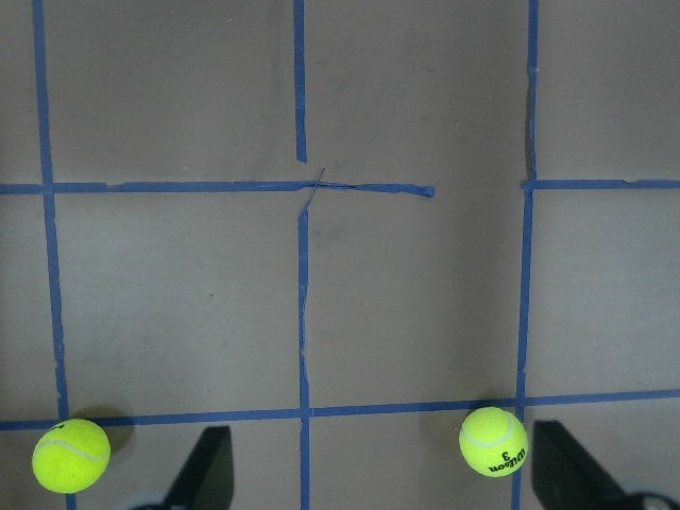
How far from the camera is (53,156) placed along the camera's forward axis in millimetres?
472

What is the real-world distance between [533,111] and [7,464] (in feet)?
2.157

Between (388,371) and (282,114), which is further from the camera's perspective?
(388,371)

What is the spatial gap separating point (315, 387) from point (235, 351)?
9.3cm

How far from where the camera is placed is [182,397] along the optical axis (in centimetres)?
51.6

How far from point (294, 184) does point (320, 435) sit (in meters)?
0.270

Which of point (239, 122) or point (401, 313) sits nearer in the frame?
point (239, 122)

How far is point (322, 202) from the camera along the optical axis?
50.3 cm

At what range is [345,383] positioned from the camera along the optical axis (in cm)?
53.1

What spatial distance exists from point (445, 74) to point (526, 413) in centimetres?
38.0

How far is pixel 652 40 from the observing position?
513 mm

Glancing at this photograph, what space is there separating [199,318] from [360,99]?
0.276 metres

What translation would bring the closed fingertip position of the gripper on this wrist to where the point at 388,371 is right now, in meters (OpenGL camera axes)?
(0.038, -0.066, -0.373)

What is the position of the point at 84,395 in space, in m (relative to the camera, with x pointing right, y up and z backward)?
(-0.264, -0.143, -0.505)

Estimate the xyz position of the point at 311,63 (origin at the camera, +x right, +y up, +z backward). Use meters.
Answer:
(-0.029, 0.190, -0.484)

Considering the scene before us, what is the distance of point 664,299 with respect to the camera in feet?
1.815

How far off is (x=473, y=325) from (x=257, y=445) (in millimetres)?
266

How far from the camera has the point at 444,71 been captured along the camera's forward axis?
49.7cm

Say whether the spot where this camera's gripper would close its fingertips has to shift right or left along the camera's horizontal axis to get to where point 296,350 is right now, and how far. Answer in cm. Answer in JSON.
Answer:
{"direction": "left", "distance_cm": 5.9}

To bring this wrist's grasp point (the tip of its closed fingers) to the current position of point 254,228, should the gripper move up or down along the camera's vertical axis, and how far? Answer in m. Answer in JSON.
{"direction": "up", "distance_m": 0.086}

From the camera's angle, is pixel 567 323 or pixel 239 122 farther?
pixel 567 323

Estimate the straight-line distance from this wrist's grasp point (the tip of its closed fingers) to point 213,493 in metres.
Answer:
0.057

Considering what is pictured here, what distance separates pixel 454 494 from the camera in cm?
56.0

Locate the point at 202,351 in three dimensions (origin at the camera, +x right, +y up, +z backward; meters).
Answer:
(-0.144, -0.098, -0.511)

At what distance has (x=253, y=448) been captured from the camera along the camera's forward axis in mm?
530
